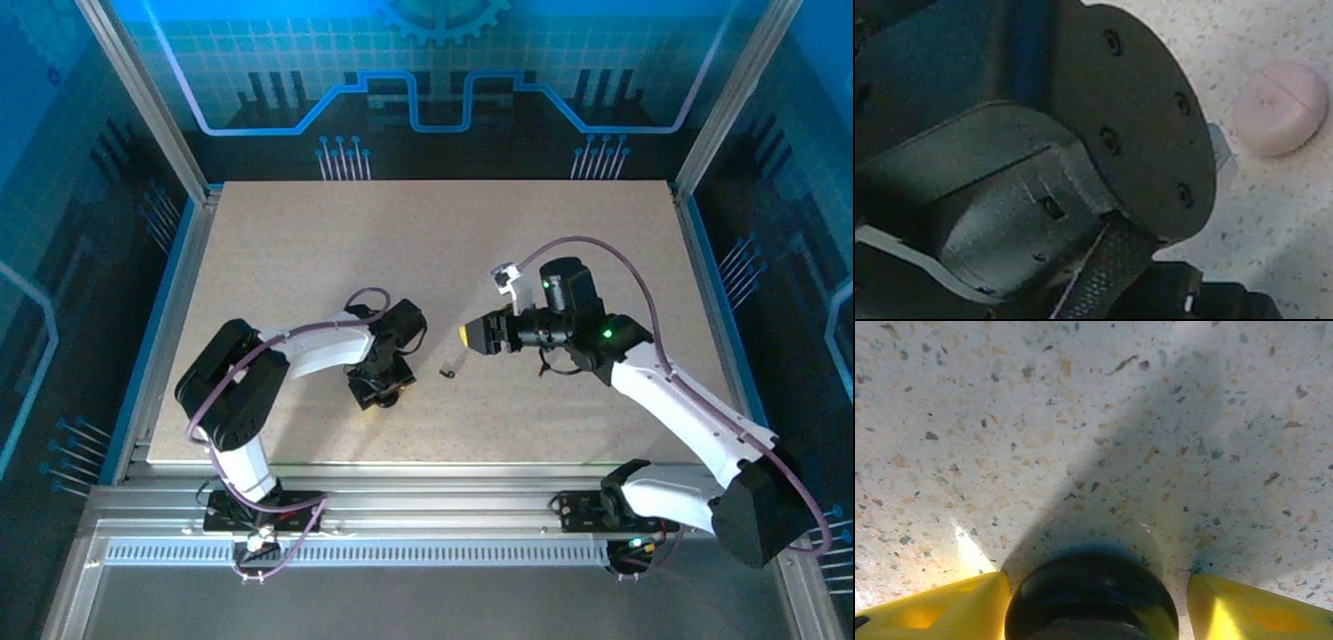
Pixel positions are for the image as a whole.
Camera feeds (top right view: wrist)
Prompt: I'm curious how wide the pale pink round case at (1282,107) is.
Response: ~5.1 centimetres

